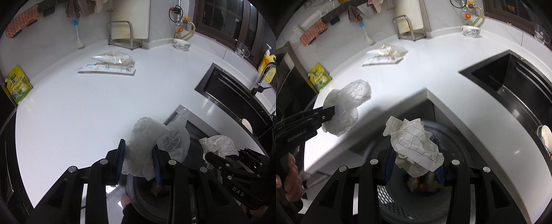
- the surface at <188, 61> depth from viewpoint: 43 centimeters
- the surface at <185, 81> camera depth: 33 centimeters
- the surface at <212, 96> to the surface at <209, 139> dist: 23 centimeters
